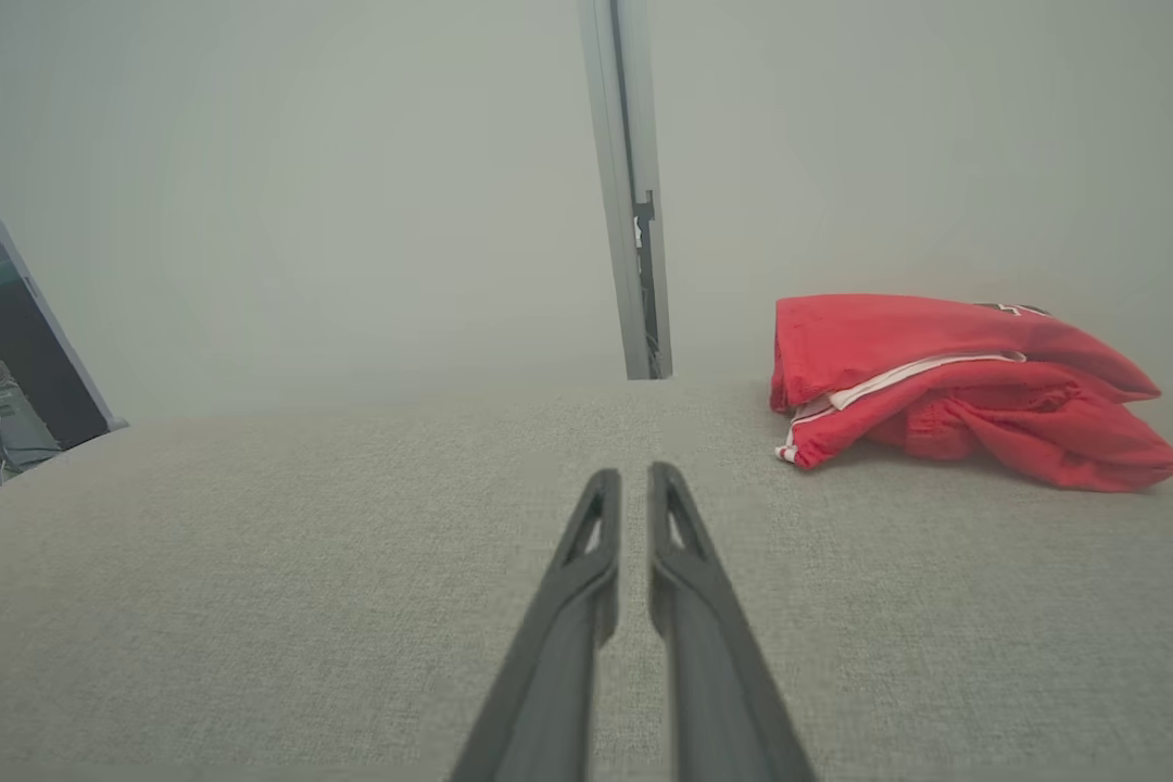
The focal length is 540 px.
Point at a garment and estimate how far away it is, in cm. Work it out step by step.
Pixel: (944, 380)
Edges: (973, 455), (984, 304)
Size in the image = sqrt((984 - 973)^2 + (455 - 304)^2) = 151 px
True size ≈ 9.1 cm
Distance from the camera = focal length * true size / size in the image = 540 * 9.1 / 151 = 32.5 cm
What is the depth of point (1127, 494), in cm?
28.0
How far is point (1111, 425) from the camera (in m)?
0.28
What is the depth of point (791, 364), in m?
0.35
